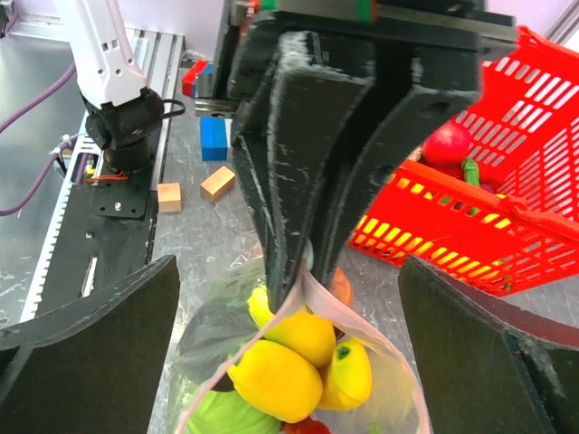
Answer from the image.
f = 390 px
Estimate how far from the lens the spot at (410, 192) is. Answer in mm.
411mm

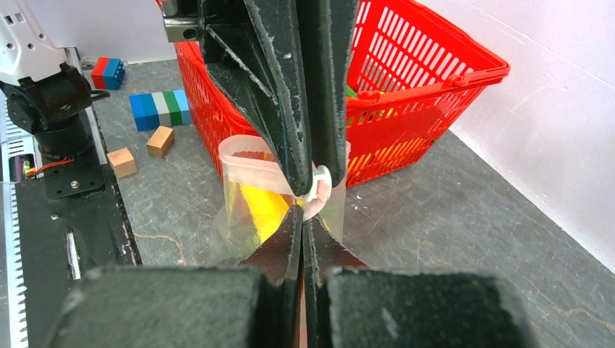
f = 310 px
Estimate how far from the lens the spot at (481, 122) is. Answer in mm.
720mm

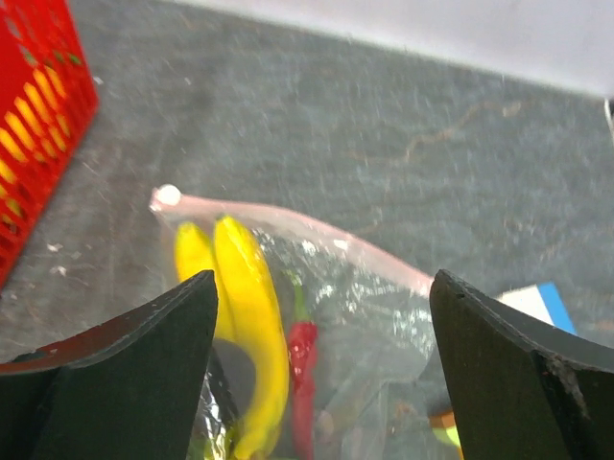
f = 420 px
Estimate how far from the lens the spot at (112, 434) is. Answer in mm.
78mm

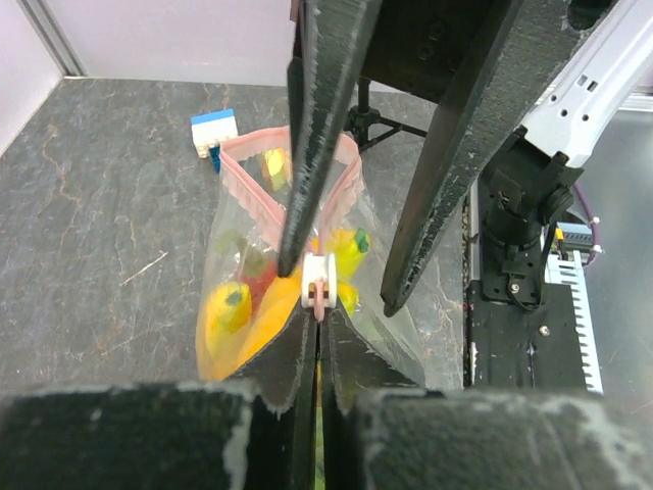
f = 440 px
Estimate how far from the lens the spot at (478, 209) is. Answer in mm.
567mm

